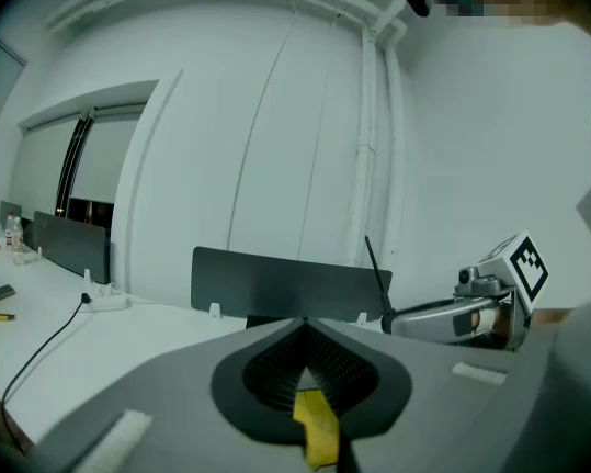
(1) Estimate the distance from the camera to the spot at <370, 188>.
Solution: That's 27.3 inches.
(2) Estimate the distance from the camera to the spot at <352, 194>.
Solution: That's 28.7 inches.
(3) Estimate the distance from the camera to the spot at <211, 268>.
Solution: That's 21.1 inches.
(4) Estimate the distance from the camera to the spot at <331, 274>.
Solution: That's 24.4 inches.
